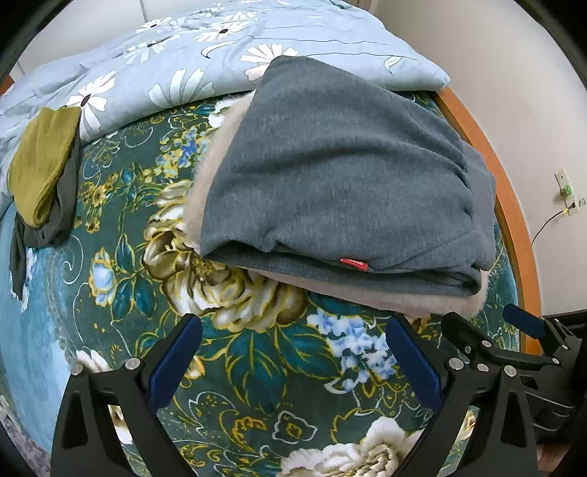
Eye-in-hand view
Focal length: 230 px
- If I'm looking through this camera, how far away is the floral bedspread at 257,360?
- 22.2 centimeters
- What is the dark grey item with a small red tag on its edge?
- A folded piece of fabric
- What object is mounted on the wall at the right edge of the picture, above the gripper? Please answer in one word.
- Outlet
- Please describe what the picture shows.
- The picture shows a robotic gripper positioned over a bed with a dark floral cover, on which lie folded grey fabric, a smaller yellow and dark cloth, and light blue bedding with white daisies.
